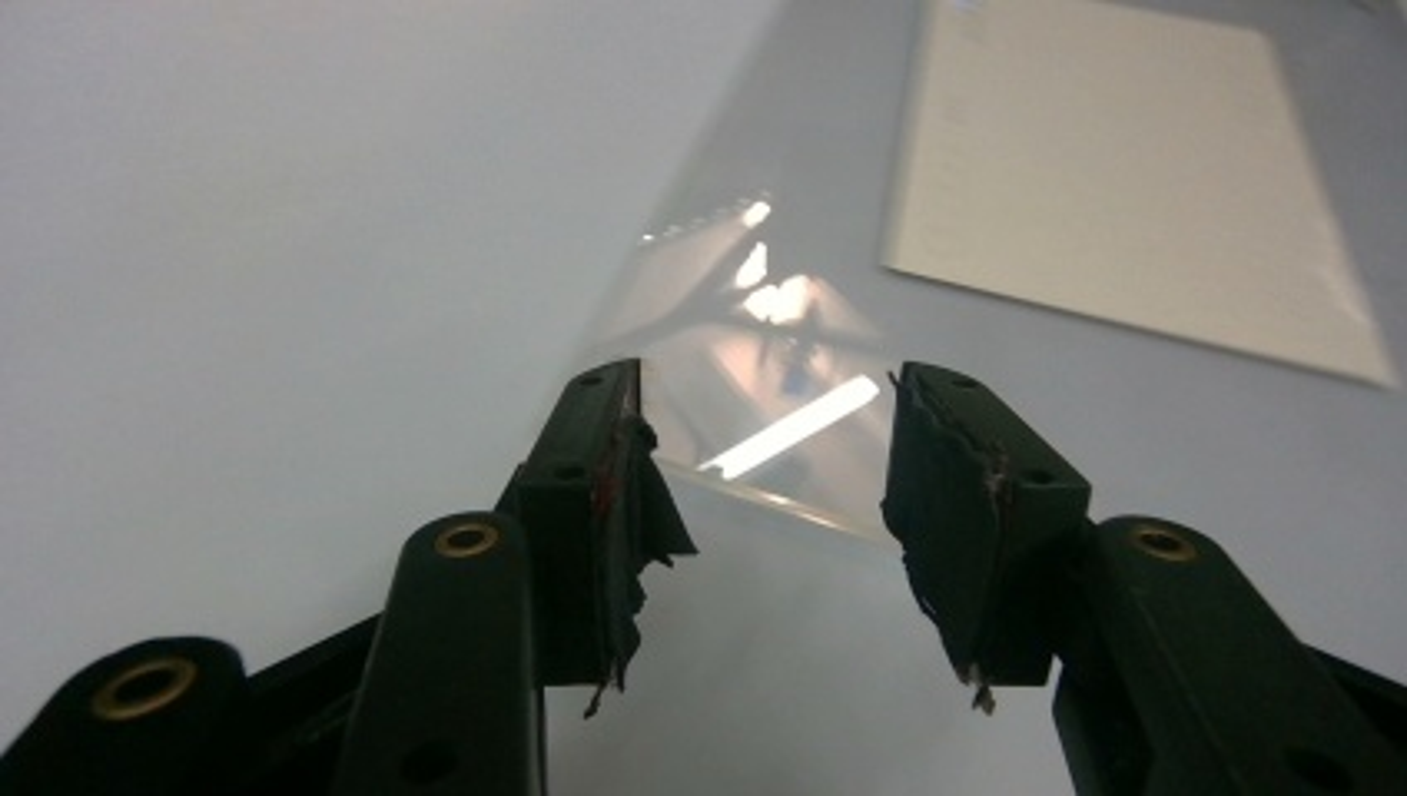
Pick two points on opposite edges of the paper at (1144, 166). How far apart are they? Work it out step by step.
Actual size: about 13.7 cm
Edge pixels: (906, 109), (1332, 211)
Size in the image = sqrt((1332 - 906)^2 + (211 - 109)^2) = 438 px
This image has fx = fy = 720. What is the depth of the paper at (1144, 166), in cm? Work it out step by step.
Distance = focal length * actual size / size in the image = 720 * 13.7 / 438 = 22.5 cm
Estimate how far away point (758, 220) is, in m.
0.207
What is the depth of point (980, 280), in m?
0.198
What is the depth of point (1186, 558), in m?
0.067
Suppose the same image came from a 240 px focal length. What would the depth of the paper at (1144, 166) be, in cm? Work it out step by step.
Distance = focal length * actual size / size in the image = 240 * 13.7 / 438 = 7.5 cm
